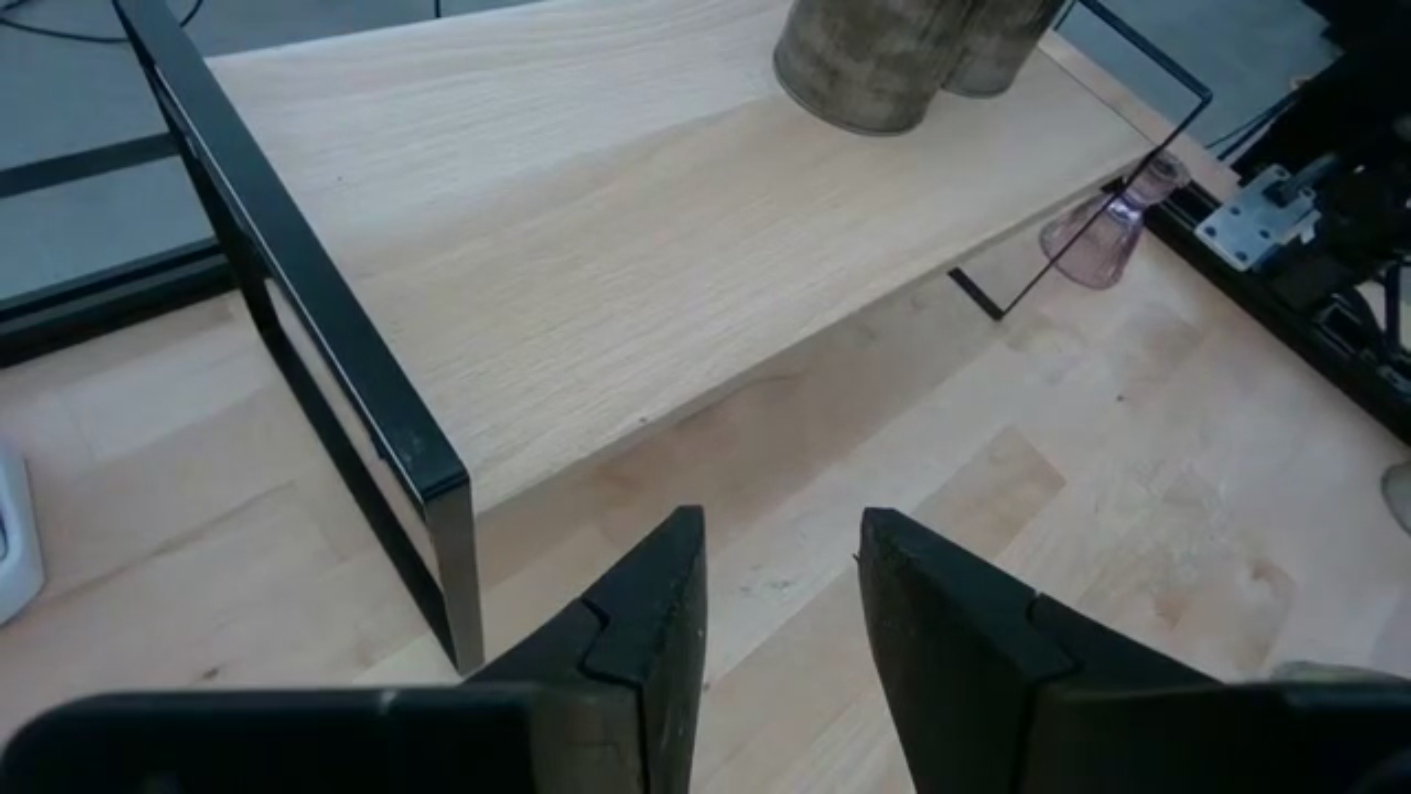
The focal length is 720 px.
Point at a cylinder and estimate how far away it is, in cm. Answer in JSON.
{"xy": [869, 51], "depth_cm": 28.5}
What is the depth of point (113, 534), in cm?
29.4
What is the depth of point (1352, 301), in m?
0.57
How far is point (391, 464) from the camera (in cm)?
16.3
